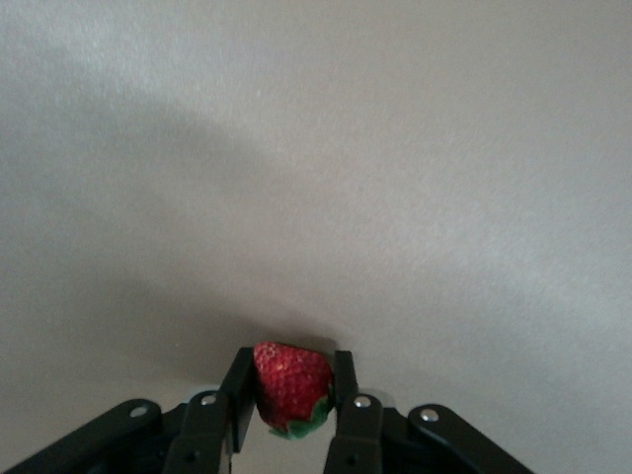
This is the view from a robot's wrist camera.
Which of the strawberry at (289, 387) and the surface at (224, 324) is the camera farther from? Tell me briefly. the surface at (224, 324)
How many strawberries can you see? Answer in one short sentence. There is one strawberry.
Need the farther of the surface at (239, 380) and the surface at (423, 434) from the camera. Tell me briefly. The surface at (239, 380), by depth.
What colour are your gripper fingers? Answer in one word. Black
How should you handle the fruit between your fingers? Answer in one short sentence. Hold it with a light grip so that its soft flesh isn't crushed.
